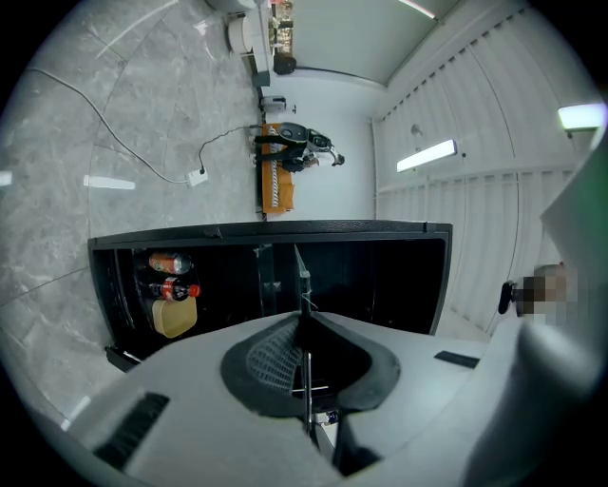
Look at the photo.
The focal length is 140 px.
From where the camera sits, does the surface at (285, 172) lie nearer than the surface at (226, 126)? (yes/no)
no
Okay, the surface at (193, 152) versus the surface at (286, 172): which one's closer to the camera?
the surface at (193, 152)
Tell me how far into the scene the surface at (404, 125) sits, measured from the camera. Round it.
2.0 m
How far off is the surface at (404, 125) from the surface at (253, 215)? Round it.
3.4 m
Can you measure the surface at (226, 126) to the surface at (292, 113)? Round it.
2.3 m
Which is farther from the spot the photo was taken from, the surface at (253, 215) or the surface at (292, 113)?
the surface at (292, 113)
